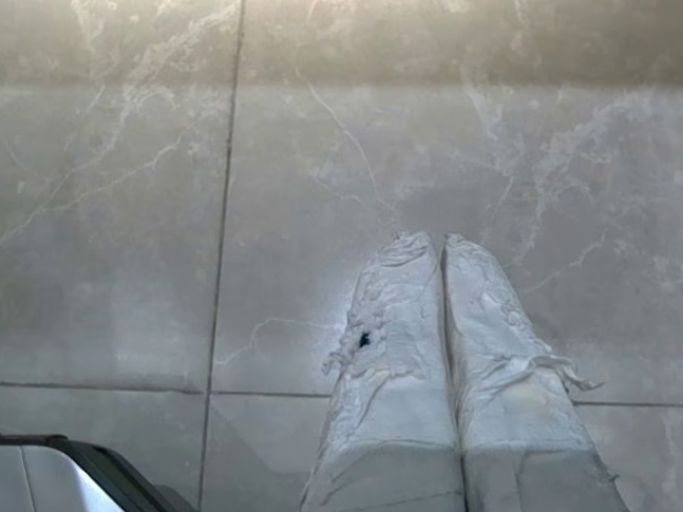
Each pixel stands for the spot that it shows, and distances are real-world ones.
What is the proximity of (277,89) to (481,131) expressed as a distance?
0.699 ft

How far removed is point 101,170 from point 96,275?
10.8 cm

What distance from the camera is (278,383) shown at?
631mm

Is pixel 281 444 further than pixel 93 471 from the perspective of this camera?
Yes

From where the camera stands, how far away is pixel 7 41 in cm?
75.0

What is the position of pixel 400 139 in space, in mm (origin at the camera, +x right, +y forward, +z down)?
(59, 687, -115)

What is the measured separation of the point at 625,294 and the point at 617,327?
0.034 metres

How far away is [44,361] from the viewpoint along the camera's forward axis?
0.654 m

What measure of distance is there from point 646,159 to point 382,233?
0.272m

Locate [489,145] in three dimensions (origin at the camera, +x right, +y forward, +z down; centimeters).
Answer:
(14.8, 68.0, -11.0)

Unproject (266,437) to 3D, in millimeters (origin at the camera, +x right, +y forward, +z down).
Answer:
(-69, 620, 167)

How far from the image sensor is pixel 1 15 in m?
0.760

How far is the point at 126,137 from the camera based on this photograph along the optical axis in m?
0.711

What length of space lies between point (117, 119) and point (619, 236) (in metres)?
0.515

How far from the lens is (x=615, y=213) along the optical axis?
2.137 feet

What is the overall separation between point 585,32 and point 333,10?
26.5 cm

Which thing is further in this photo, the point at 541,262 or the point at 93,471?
the point at 541,262

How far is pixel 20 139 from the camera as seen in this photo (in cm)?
71.9

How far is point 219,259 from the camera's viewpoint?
0.668 m

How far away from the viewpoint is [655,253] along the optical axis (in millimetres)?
637
